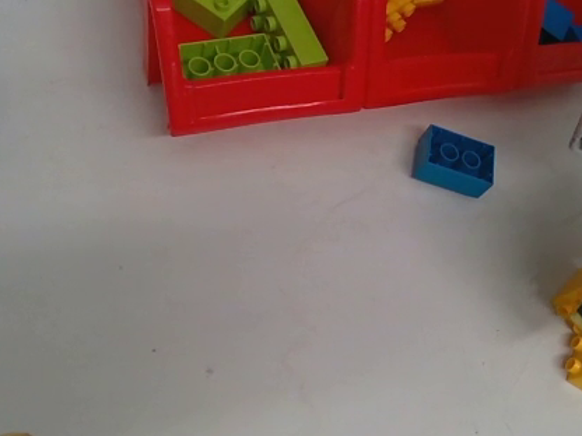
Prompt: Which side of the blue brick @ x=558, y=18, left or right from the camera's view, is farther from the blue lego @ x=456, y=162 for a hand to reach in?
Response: right

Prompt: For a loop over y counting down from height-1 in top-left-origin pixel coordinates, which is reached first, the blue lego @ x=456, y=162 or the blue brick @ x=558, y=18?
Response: the blue lego

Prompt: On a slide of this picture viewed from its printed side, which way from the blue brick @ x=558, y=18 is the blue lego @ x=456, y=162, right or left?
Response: left

